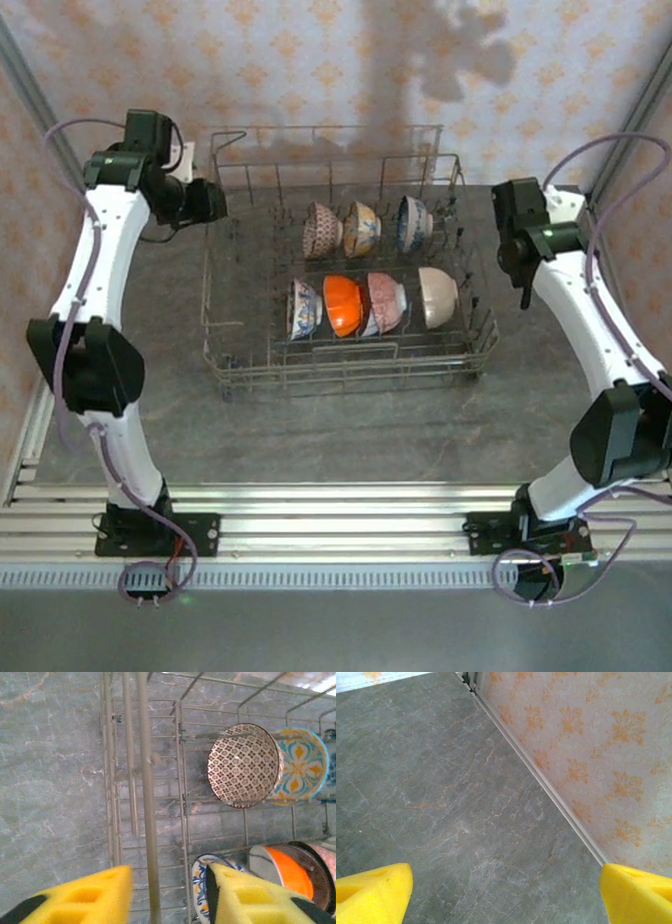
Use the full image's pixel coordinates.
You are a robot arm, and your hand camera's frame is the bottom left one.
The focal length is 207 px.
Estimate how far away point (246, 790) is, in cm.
30.1
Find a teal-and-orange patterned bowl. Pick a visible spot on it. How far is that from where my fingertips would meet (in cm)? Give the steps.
Where the fingertips would meet: pixel (168, 874), depth: about 9.4 cm
Teal-and-orange patterned bowl: pixel (302, 764), depth: about 32.3 cm
Ahead = object depth - fingertip depth = 32.3 - 9.4 = 22.9 cm
Right of the fingertips: about 21.5 cm
Down from the fingertips: about -8.9 cm
Distance = sqrt(ahead^2 + right^2 + down^2) = sqrt(22.9^2 + 21.5^2 + (-8.9)^2) = 32.6 cm
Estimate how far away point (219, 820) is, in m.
0.38
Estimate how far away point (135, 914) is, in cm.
31.9
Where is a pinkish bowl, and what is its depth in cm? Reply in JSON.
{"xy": [330, 858], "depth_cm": 29.1}
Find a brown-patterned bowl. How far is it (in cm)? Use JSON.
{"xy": [244, 765], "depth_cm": 30.7}
